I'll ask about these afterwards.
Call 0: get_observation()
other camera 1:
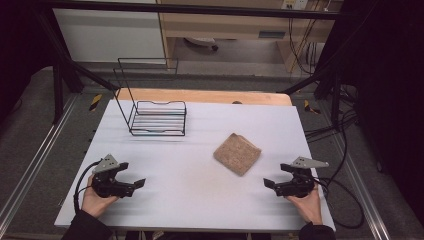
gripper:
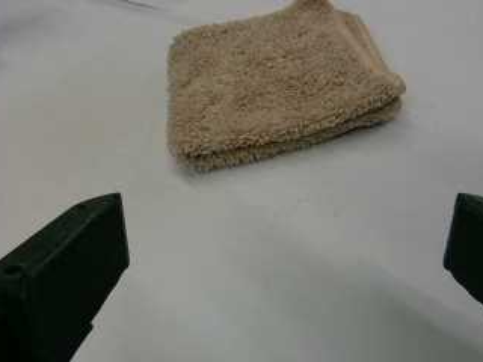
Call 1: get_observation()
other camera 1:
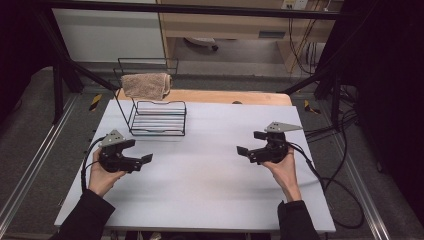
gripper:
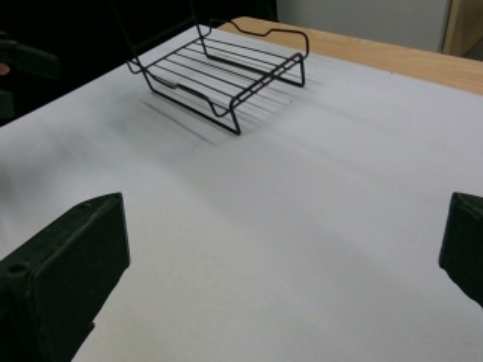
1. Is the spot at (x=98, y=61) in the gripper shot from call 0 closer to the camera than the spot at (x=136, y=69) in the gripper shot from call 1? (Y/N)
Y.
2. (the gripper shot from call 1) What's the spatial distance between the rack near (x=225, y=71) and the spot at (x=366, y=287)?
Around 14 inches.
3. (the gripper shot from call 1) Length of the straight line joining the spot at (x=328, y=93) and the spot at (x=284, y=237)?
Around 8 inches.
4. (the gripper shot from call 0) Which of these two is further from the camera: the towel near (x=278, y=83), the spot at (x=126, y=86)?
The spot at (x=126, y=86).
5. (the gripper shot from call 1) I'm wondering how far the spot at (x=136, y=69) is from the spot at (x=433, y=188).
Around 19 inches.
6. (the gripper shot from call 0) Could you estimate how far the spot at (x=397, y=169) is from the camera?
Around 6 inches.
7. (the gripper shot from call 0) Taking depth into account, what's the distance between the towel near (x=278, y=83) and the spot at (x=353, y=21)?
Around 3 inches.
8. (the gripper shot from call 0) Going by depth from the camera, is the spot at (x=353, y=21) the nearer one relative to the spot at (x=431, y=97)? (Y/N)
N.
